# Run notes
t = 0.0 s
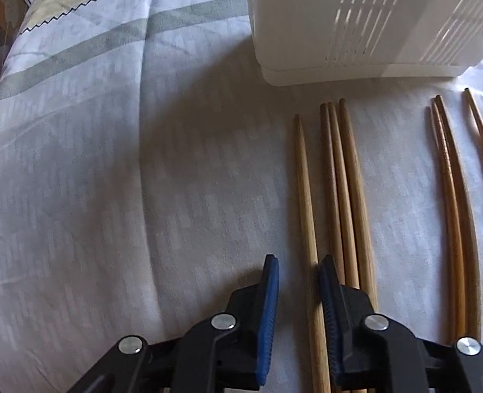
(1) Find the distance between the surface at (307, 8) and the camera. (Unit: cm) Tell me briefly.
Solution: Close to 9.3 centimeters.
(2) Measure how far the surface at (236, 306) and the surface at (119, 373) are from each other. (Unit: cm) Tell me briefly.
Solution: Around 4.4 centimeters, point to point.
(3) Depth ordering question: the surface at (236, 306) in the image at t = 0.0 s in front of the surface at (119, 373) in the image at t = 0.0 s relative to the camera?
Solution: No.
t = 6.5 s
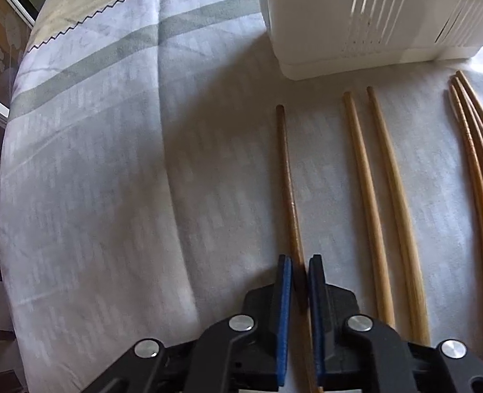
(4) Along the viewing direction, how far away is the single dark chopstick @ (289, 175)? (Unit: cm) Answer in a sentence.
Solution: The single dark chopstick @ (289, 175) sits about 13.5 centimeters away.
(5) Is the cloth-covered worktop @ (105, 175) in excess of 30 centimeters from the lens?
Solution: No.
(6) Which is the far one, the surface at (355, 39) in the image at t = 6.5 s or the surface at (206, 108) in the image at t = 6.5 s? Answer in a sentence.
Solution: The surface at (206, 108) in the image at t = 6.5 s is further.
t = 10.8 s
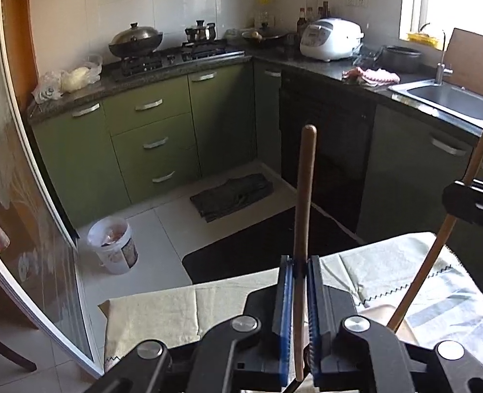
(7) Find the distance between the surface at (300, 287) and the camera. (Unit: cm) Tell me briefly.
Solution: About 11.8 centimeters.
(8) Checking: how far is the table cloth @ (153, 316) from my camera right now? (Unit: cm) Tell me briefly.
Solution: Looks like 42.0 centimeters.
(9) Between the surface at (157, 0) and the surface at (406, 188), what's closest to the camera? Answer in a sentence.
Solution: The surface at (406, 188) is nearer the lens.
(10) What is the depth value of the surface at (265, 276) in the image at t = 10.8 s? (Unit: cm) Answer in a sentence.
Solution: It's roughly 46.4 centimeters from the lens.
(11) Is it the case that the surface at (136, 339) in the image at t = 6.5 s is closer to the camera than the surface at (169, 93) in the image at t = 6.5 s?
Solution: Yes.
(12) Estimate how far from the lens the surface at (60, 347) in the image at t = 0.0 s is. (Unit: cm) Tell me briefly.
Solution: Approximately 12.7 centimeters.
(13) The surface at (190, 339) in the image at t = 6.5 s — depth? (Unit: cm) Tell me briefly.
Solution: About 12.7 centimeters from the camera.
